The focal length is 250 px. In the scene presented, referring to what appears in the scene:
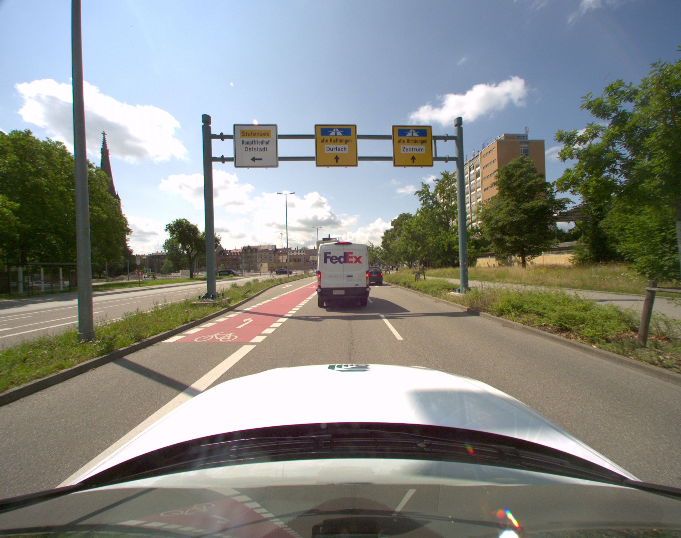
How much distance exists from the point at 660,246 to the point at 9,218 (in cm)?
3909

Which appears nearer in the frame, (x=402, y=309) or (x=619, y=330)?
(x=619, y=330)

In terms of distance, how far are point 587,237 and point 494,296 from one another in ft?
75.3

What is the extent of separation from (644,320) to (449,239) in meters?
31.6

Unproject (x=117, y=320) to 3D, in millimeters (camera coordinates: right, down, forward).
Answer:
(-6091, 1390, 6801)

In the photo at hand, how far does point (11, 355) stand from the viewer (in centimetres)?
406

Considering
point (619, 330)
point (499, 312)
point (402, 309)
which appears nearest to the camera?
point (619, 330)

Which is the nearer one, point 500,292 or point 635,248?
point 500,292

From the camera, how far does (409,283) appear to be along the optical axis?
18643mm

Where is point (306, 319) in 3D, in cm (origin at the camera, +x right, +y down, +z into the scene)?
(-117, 155, 764)

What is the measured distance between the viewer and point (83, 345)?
181 inches

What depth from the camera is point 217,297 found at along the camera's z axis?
404 inches

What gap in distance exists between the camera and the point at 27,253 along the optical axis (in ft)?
101

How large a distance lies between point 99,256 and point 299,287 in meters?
41.1

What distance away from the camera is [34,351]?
168 inches

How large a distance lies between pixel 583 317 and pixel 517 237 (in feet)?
68.5

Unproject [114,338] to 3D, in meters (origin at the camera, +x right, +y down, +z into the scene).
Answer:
(-4.09, 1.25, 4.51)

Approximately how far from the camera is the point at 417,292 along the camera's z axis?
49.2ft

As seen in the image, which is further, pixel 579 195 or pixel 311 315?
pixel 311 315

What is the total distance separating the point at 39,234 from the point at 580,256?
2340 inches

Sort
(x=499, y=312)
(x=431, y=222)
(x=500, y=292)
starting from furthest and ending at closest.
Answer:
(x=431, y=222), (x=500, y=292), (x=499, y=312)

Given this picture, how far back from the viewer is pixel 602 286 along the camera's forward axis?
36.2 ft

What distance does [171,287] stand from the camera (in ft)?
97.3
